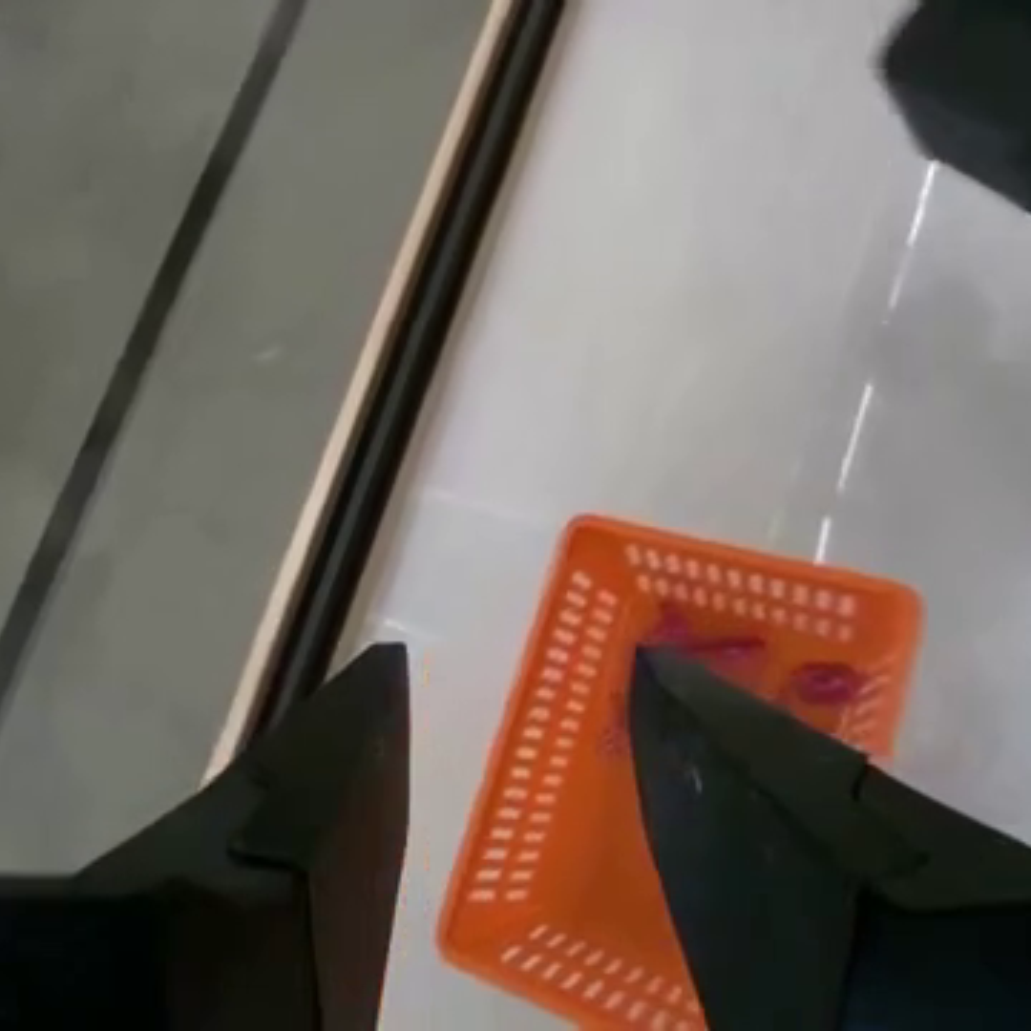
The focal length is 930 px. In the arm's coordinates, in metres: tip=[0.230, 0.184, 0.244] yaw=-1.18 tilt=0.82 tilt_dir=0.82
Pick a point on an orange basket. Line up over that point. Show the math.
Orange basket: at (803, 628)
Spot straight below the gripper: (765, 821)
Gap right in the image ≈ 0.022 m
Gap up in the image ≈ 0.061 m
Image right, in the arm's axes = (cos(yaw), sin(yaw)) = (cos(-1.18), sin(-1.18)) = (0.381, -0.925)
Image up, in the arm's axes = (-sin(yaw), cos(yaw)) = (0.925, 0.381)
Move = gap right × image right + gap up × image up = 0.022 × (0.381, -0.925) + 0.061 × (0.925, 0.381) = (0.065, 0.003) m
New position = tip + move = (0.230, 0.184) + (0.065, 0.003) = (0.295, 0.187) m
Distance to move = √(0.065² + 0.003²) = 0.065 m
Lined up before the move (within 0.02 m)? 0.065 ≥ 0.02, so no
